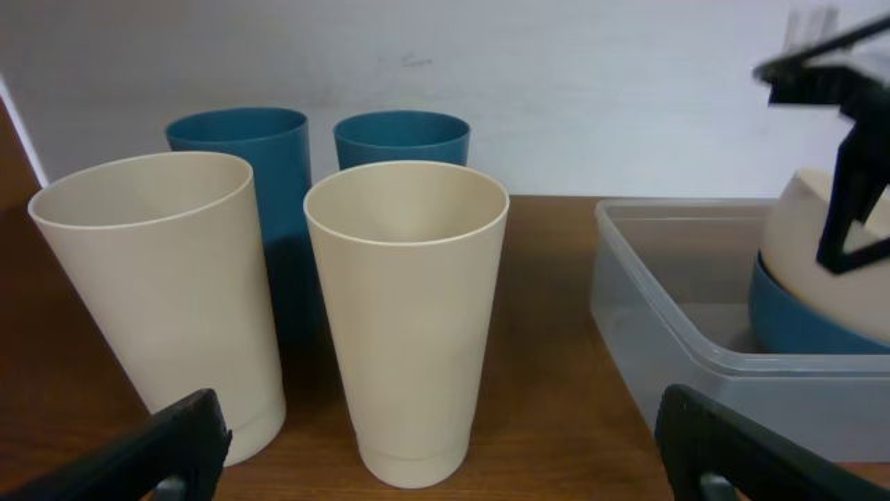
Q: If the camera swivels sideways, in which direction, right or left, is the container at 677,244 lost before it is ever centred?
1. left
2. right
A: 1
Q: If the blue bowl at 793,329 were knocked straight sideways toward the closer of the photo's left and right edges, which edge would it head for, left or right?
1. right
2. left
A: 1
